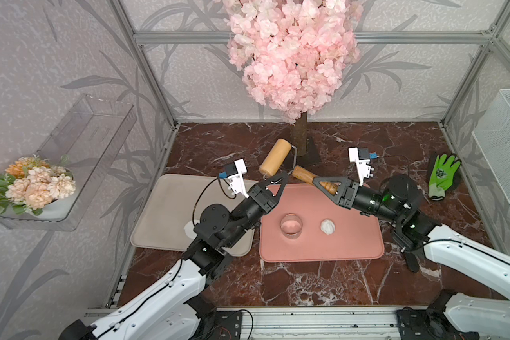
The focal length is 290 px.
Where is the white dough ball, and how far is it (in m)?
(327, 226), 0.899 m
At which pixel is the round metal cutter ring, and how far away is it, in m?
(291, 224), 0.927 m
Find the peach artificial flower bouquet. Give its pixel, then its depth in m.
(33, 184), 0.502 m
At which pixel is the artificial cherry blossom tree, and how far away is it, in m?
(291, 52), 0.642 m
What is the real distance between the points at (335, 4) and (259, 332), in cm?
79.7
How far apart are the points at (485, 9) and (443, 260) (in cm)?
80.5
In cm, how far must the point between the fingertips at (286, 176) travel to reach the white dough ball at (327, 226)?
30.2
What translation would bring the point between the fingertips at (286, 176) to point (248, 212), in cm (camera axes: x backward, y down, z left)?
6.2, 7.3, 8.1
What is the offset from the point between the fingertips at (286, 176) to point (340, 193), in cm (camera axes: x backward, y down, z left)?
4.7, 3.3, -12.1
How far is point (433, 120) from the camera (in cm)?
126.7
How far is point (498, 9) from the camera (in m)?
0.91
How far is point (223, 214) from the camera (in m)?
0.55
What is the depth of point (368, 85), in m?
1.15
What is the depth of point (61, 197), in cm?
50.0
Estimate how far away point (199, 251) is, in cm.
59.1
